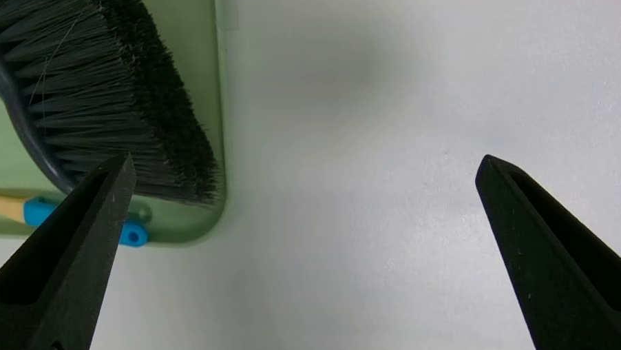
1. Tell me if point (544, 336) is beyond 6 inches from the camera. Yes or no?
No.
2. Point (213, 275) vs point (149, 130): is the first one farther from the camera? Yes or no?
Yes.
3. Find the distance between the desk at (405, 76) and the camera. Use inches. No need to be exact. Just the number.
9
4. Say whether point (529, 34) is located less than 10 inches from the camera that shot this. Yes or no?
Yes.
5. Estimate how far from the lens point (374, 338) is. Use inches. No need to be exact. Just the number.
10
